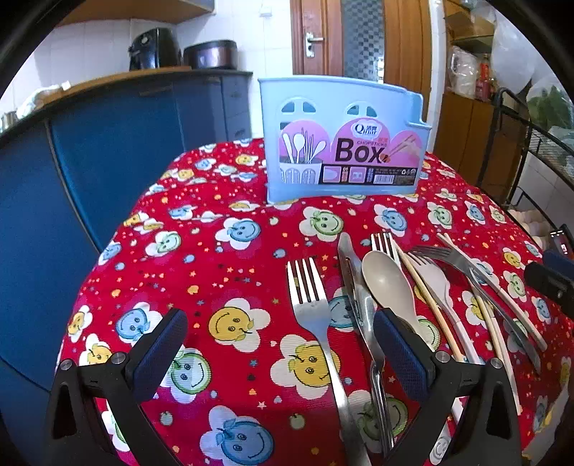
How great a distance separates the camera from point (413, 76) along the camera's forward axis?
0.877 metres

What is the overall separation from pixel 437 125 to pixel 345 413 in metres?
1.495

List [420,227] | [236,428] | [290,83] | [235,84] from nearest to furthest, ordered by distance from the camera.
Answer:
[236,428] → [290,83] → [420,227] → [235,84]

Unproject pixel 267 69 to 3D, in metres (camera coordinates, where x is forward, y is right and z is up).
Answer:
(1.055, -0.095, 1.099)

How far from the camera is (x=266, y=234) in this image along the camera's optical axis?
19.0 centimetres

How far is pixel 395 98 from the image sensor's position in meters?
0.161

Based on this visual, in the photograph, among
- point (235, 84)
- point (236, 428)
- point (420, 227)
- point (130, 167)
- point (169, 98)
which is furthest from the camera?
point (235, 84)

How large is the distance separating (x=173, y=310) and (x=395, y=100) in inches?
9.89

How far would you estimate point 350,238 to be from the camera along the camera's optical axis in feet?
0.597

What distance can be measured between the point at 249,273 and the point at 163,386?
0.102 m

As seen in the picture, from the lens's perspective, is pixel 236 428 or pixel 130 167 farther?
pixel 130 167

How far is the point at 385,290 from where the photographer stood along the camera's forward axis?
0.460 feet

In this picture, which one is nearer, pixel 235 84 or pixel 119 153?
pixel 119 153

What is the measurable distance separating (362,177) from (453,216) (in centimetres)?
12.6

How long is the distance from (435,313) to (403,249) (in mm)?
72

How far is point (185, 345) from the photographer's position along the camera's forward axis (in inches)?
4.67

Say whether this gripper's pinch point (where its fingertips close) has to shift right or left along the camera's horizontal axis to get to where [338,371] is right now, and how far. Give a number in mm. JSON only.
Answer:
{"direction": "right", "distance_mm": 32}

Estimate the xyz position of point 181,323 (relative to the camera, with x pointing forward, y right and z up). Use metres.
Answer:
(0.101, -0.052, -0.040)

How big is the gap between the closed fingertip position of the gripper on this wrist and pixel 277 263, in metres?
0.047

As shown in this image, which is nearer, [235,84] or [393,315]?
[393,315]

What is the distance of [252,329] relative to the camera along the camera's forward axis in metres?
0.129

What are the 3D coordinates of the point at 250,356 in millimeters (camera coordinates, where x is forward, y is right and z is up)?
(116, -18, -64)

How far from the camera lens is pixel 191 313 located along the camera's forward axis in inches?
5.41

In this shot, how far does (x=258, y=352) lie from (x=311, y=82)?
216 millimetres

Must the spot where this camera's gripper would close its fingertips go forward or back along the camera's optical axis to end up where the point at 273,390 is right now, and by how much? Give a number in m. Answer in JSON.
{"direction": "back", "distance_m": 0.029}

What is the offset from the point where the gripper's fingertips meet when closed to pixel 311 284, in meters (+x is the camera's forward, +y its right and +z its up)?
(0.025, 0.021, 0.008)

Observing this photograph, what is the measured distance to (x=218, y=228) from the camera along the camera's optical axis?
0.197 metres
